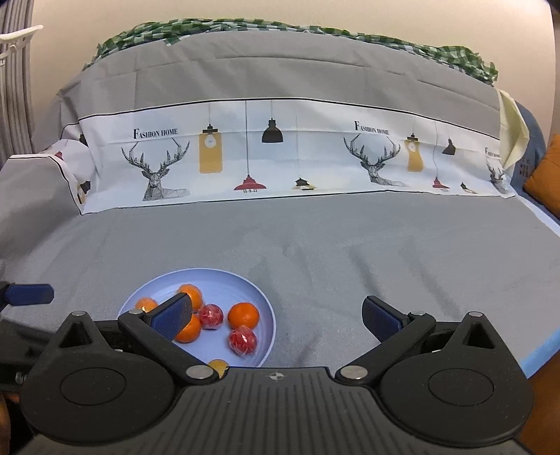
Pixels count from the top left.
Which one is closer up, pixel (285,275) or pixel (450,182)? Of pixel (285,275) and pixel (450,182), the shallower in depth is pixel (285,275).
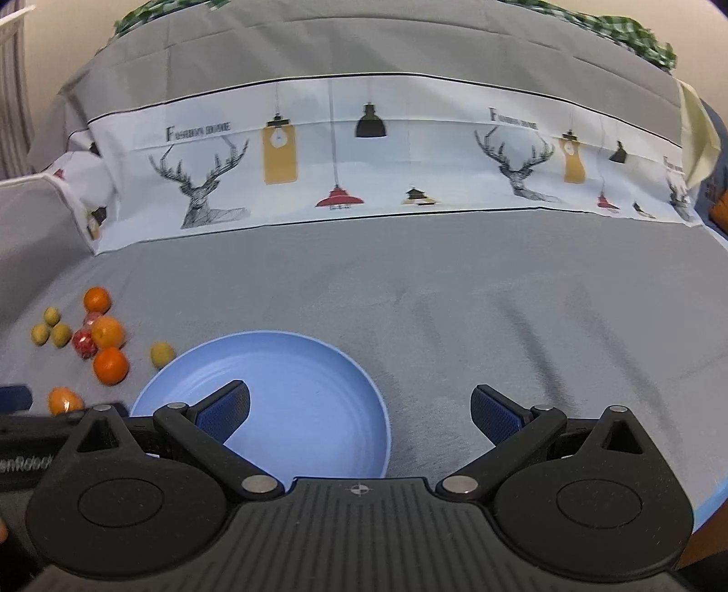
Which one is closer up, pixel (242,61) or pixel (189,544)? Of pixel (242,61) and pixel (189,544), the shallower in depth is pixel (189,544).
